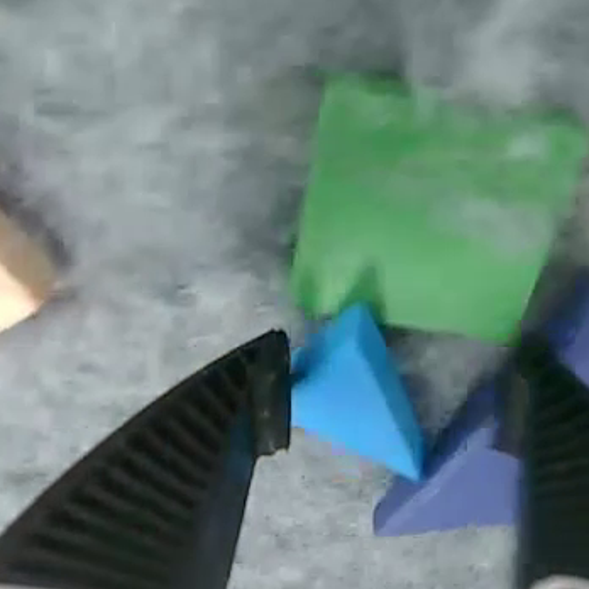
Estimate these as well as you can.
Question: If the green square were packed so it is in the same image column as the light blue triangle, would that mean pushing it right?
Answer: no

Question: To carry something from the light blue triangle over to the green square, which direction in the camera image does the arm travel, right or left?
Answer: right

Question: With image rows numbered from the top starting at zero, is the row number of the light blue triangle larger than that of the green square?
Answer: yes

